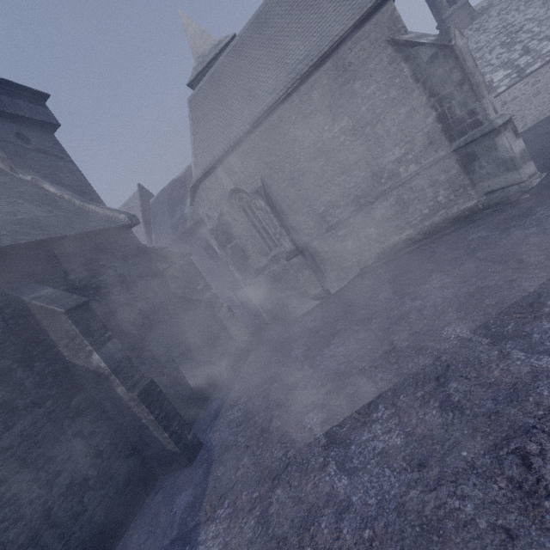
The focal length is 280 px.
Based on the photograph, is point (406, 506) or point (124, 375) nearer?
point (406, 506)

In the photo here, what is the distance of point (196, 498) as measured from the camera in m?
5.66

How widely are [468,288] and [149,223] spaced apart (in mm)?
22014

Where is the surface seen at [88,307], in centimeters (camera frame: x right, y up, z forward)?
(-460, -80, 680)

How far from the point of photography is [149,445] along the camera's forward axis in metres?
6.93

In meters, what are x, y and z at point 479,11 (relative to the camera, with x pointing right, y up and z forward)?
(15.33, 19.70, 20.56)

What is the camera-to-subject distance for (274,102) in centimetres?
1065

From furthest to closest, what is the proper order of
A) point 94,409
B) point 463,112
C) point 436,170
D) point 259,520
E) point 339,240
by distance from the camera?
1. point 339,240
2. point 436,170
3. point 463,112
4. point 94,409
5. point 259,520

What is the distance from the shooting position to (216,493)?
541cm

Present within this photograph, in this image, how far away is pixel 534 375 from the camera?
3.73 metres

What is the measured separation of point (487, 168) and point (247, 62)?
1086cm

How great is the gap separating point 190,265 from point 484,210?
10.9 meters

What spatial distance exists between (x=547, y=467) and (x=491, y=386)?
123 centimetres

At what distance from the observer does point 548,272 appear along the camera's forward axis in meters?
5.25

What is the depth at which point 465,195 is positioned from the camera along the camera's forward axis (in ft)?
31.9

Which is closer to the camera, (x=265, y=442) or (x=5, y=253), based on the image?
(x=265, y=442)

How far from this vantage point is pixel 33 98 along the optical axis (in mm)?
12906

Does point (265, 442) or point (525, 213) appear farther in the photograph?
point (525, 213)

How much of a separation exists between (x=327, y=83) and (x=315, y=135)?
170 cm

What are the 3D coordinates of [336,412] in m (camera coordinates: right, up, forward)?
(1.21, -2.69, 5.40)

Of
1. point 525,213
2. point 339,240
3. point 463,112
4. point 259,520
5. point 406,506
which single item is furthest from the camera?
point 339,240

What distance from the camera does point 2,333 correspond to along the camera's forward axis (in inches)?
238

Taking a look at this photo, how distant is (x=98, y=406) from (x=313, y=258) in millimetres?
9246
